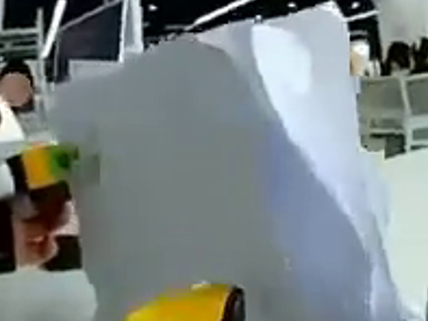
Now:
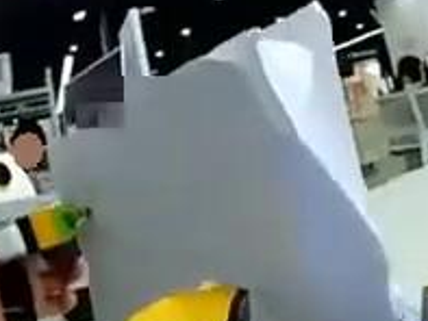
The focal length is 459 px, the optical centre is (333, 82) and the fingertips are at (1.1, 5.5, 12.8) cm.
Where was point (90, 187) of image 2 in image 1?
[90, 131]
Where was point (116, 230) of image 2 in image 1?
[116, 181]
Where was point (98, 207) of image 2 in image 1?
[100, 148]
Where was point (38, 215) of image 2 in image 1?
[29, 154]
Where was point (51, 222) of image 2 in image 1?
[43, 161]
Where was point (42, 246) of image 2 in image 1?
[31, 186]
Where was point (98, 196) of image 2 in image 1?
[99, 138]
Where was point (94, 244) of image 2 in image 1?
[86, 196]
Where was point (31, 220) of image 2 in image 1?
[23, 159]
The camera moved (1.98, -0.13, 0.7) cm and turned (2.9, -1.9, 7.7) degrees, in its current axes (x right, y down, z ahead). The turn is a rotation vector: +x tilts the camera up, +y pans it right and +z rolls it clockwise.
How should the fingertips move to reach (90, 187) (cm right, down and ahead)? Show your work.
In image 1: (90, 131)
Lens distortion: too large to triangulate
Depth ≈ 24.4 cm
Right of the camera ≈ -14.7 cm
Down from the camera ≈ 6.4 cm
From the fingertips = (right, down, depth) - fingertips = (-14.7, 6.4, 24.4) - (1.1, 5.5, 12.8) = (-15.8, 0.9, 11.6) cm
Between the fingers? no
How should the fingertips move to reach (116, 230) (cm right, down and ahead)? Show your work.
In image 1: (116, 181)
Lens distortion: too large to triangulate
Depth ≈ 22.1 cm
Right of the camera ≈ -11.9 cm
Down from the camera ≈ 8.1 cm
From the fingertips = (right, down, depth) - fingertips = (-11.9, 8.1, 22.1) - (1.1, 5.5, 12.8) = (-13.0, 2.6, 9.3) cm
Between the fingers? no
